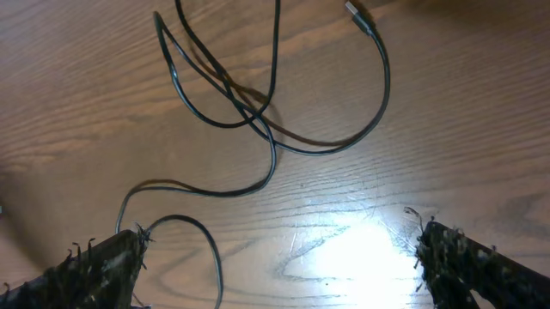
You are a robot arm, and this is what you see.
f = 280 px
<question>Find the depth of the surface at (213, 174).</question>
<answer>It's roughly 33.2 cm from the lens.</answer>
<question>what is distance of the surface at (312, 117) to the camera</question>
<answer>About 28.1 cm from the camera.</answer>
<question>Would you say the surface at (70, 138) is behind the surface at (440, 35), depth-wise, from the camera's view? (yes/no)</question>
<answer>Yes</answer>
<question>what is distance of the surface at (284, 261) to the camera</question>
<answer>Looks like 32.0 cm.</answer>
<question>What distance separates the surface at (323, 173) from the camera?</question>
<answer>Maybe 28.7 cm.</answer>
